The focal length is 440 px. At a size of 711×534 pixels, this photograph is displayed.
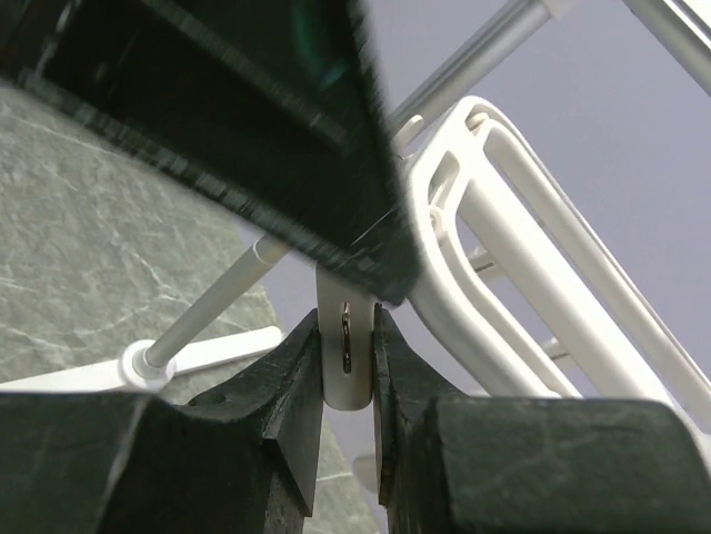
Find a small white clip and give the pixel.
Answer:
[333, 384]

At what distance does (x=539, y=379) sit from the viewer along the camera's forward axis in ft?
0.429

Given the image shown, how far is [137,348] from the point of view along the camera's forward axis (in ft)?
1.498

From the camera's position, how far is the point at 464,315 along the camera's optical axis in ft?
0.388

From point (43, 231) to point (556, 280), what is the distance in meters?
0.541

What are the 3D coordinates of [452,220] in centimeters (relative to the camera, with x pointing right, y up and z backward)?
(2.6, 1.3, -12.9)

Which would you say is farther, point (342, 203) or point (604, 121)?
point (604, 121)

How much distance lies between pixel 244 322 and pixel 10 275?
267mm

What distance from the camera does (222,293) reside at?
1.193 ft

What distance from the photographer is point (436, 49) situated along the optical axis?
1.633 feet

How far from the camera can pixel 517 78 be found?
1.482 ft

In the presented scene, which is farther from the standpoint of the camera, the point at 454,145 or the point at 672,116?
the point at 672,116

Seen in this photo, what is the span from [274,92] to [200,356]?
490mm

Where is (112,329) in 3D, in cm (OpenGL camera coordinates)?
(-27.9, -7.2, -48.1)

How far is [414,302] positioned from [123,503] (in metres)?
0.093

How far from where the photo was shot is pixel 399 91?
526mm

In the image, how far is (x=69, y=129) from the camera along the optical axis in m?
0.581

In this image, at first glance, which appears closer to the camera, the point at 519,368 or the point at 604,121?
the point at 519,368
